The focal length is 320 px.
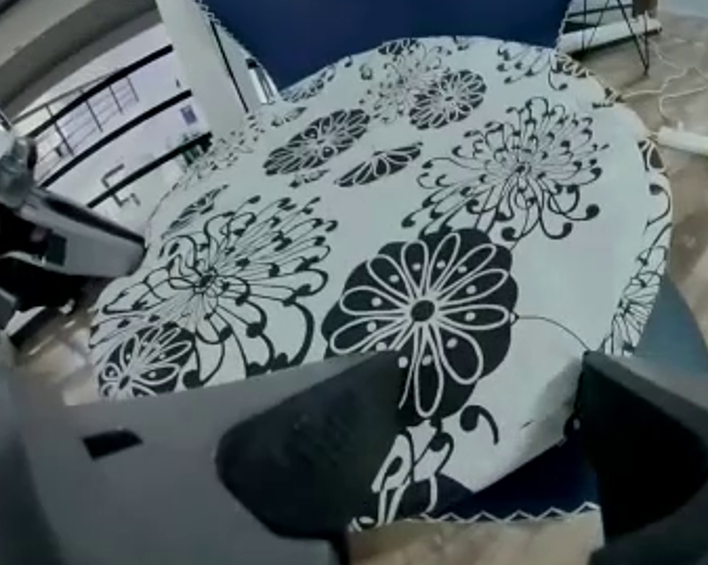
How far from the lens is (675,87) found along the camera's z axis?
0.769m

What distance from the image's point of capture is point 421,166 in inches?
7.79

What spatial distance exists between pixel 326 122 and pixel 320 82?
85 millimetres

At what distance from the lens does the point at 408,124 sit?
0.789 ft

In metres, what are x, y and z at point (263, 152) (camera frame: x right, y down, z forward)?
(-0.093, -0.120, 0.305)

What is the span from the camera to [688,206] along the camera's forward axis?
1.644 feet

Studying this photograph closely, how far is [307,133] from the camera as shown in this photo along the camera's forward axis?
30.0 cm

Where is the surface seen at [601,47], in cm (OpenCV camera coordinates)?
(152.4, -152.8, 124.2)

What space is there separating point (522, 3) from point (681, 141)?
964 mm

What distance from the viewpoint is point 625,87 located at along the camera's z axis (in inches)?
36.10

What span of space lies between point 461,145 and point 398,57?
178mm

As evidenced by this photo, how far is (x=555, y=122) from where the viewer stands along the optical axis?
154 millimetres

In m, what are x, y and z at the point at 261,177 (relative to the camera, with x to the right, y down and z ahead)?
(-0.083, -0.086, 0.276)

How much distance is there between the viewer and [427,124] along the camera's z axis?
22.8 cm

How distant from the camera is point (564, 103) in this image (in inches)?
6.05

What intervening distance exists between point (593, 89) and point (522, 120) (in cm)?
5.7
